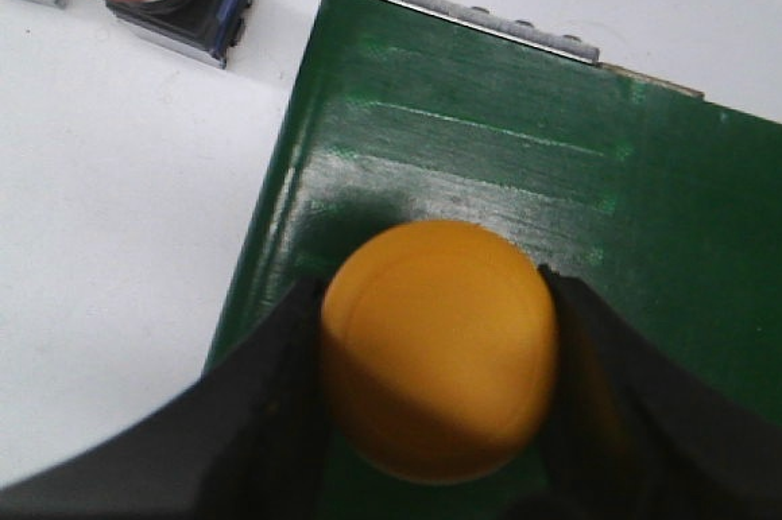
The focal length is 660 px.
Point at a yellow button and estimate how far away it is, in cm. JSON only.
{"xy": [438, 344], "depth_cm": 10.4}
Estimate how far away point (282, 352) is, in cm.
9.1
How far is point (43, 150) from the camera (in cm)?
23.6
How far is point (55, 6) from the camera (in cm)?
23.8
